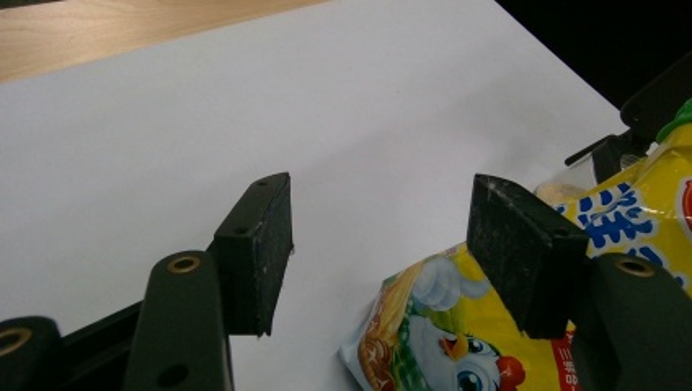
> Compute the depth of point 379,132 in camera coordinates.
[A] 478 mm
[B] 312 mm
[B]
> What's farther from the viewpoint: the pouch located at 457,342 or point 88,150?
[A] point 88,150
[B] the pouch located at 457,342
[A]
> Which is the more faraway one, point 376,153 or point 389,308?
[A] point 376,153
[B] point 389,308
[A]
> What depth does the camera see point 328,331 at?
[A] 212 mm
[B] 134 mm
[A]
